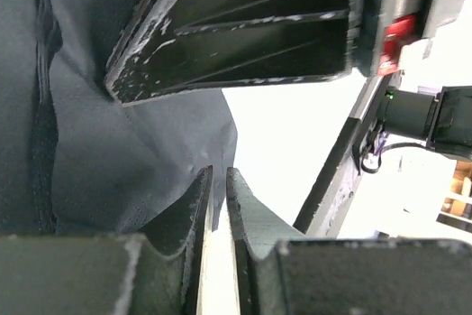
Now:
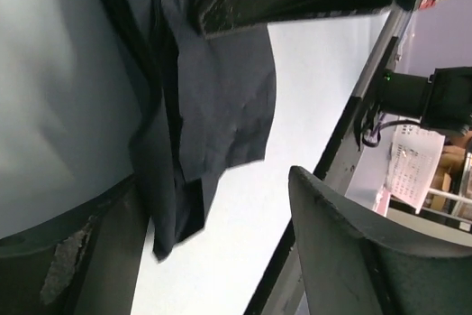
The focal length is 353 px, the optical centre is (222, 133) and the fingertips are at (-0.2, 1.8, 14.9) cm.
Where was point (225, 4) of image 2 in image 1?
[137, 70]
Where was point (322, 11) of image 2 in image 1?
[259, 77]
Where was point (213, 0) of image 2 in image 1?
[120, 67]
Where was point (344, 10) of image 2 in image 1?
[287, 77]
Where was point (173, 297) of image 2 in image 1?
out of view
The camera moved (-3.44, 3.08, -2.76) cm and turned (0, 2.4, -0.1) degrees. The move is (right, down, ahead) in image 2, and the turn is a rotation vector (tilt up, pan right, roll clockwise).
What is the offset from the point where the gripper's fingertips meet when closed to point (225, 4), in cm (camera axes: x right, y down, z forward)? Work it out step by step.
Match in image 1: (137, 70)
Lens distortion: small
Corrected for the turn = (137, 70) rotated by (0, -2.4, 0.1) degrees = (121, 69)
Shift in x = 121 − 225 = -104 px
Pixels from centre = 121 − 222 = -101 px
Depth = (focal length × move right − pixels from centre × move ahead) / shift = (353 × (-3.44) − (-101) × (-2.76)) / (-104) = (-1214.32 − 278.76) / (-104) = -1493.08 / (-104) = 14.4 cm
Right of the camera = (x − centre x) × depth / focal length = (225 − 222) × 14.4 / 353 = 0.1 cm
Down from the camera = (y − centre y) × depth / focal length = (4 − 133) × 14.4 / 353 = -5.3 cm
From the fingertips = (right, down, depth) − fingertips = (0.1, -5.3, 14.4) − (-0.2, 1.8, 14.9) = (0.3, -7.1, -0.5) cm
Between the fingers? no
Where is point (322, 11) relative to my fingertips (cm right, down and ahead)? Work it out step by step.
Match in image 1: (259, 77)
Lens distortion: small
Corrected for the turn = (259, 77) rotated by (0, -2.4, 0.1) degrees = (244, 77)
Shift in x = 244 − 322 = -78 px
Pixels from centre = 244 − 222 = 22 px
Depth = (focal length × move right − pixels from centre × move ahead) / shift = (353 × (-3.44) − 22 × (-2.76)) / (-78) = (-1214.32 − (-60.72)) / (-78) = -1153.6 / (-78) = 14.8 cm
Right of the camera = (x − centre x) × depth / focal length = (322 − 222) × 14.8 / 353 = 4.2 cm
Down from the camera = (y − centre y) × depth / focal length = (11 − 133) × 14.8 / 353 = -5.1 cm
From the fingertips = (right, down, depth) − fingertips = (4.2, -5.1, 14.8) − (-0.2, 1.8, 14.9) = (4.4, -6.9, -0.1) cm
Between the fingers? no
